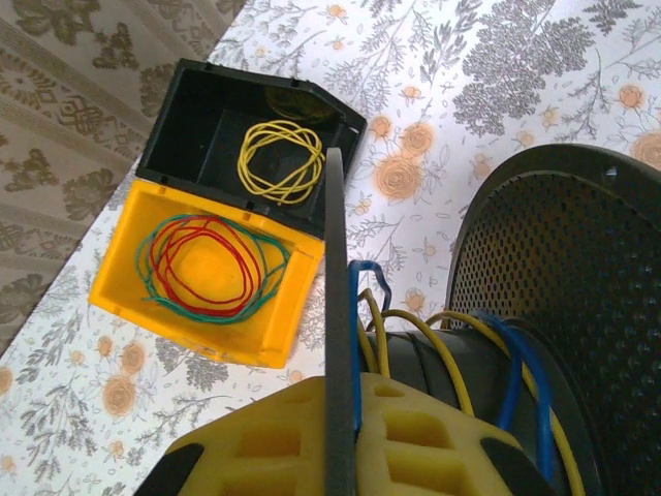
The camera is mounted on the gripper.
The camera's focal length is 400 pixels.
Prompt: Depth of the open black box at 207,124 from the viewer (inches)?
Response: 16.8 in

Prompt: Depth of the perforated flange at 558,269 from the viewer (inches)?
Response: 4.6 in

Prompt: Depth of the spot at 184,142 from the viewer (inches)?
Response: 15.9 in

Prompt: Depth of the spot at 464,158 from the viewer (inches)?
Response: 14.9 in

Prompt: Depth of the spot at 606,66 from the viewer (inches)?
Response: 14.2 in

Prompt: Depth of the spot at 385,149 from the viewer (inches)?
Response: 15.7 in

